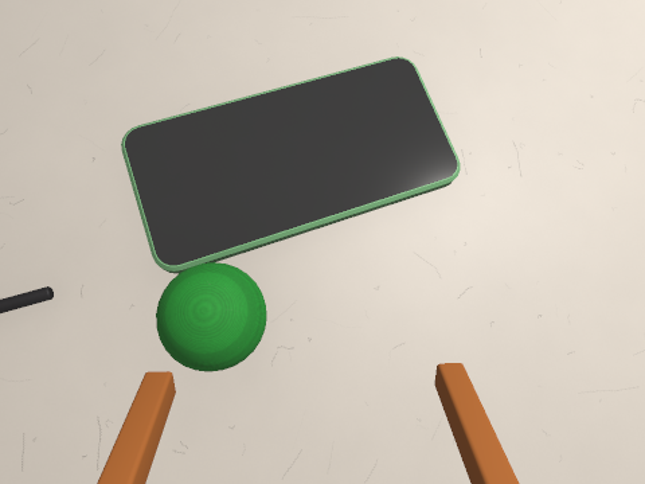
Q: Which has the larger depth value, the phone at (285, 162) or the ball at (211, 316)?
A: The phone
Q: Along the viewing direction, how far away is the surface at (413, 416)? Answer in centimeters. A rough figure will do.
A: 19 centimeters
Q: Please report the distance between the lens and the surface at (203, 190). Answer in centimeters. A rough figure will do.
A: 20 centimeters
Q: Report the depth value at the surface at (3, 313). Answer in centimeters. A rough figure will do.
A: 19 centimeters
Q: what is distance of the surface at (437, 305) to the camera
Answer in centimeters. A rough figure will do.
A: 20 centimeters
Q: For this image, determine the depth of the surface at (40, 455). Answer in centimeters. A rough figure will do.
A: 17 centimeters
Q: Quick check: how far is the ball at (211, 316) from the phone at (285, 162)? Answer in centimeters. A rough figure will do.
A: 8 centimeters
